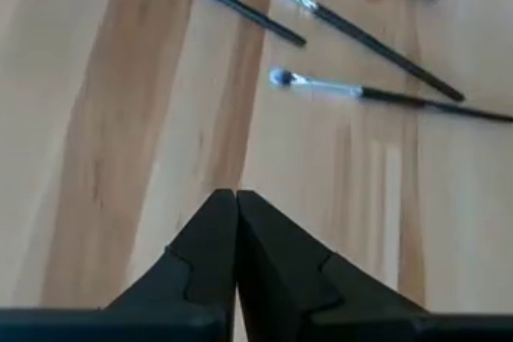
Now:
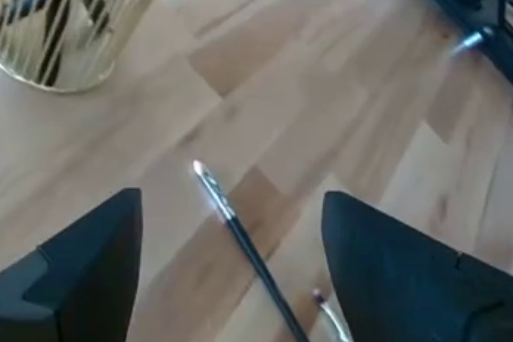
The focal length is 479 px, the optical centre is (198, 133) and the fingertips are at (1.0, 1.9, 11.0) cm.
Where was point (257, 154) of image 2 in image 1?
out of view
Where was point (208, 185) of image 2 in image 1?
out of view
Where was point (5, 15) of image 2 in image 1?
out of view
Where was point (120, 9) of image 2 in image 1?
out of view
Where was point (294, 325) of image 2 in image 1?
[249, 12]
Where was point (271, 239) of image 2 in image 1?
out of view
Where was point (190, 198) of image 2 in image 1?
out of view
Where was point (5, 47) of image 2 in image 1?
out of view
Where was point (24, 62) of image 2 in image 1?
out of view
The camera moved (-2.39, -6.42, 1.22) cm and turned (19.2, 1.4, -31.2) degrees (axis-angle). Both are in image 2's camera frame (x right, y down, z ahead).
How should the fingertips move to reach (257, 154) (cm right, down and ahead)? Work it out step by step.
Same point in image 1: out of view, so can't triangulate
Estimated depth ≈ 31.4 cm
Right of the camera = (x - centre x) · depth / focal length = (257 - 198) · 31.4 / 479 = 3.9 cm
Down from the camera = (y - centre y) · depth / focal length = (154 - 133) · 31.4 / 479 = 1.4 cm
Offset = (right, down, depth) - fingertips = (3.9, 1.4, 31.4) - (1.0, 1.9, 11.0) = (2.9, -0.5, 20.4) cm
Is that point where the fingertips would close? no
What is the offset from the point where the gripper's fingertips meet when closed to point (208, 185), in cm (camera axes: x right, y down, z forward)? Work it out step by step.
Same point in image 1: out of view, so can't triangulate
Estimated depth ≈ 28.2 cm
Right of the camera = (x - centre x) · depth / focal length = (208 - 198) · 28.2 / 479 = 0.6 cm
Down from the camera = (y - centre y) · depth / focal length = (185 - 133) · 28.2 / 479 = 3.1 cm
Offset = (right, down, depth) - fingertips = (0.6, 3.1, 28.2) - (1.0, 1.9, 11.0) = (-0.4, 1.2, 17.2) cm
Is that point where the fingertips would close? no
